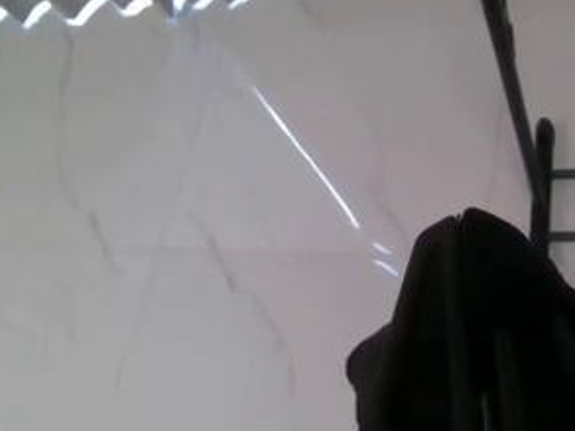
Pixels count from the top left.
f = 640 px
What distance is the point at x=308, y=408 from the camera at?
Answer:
4.2 ft
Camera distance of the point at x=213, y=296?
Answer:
4.9 ft
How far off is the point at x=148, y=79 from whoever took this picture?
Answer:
6.3 ft
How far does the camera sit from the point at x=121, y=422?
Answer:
4.7 ft
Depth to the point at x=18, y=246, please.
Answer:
6.0 ft
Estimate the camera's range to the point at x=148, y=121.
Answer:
6.0 ft
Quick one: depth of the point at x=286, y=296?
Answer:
4.6 ft
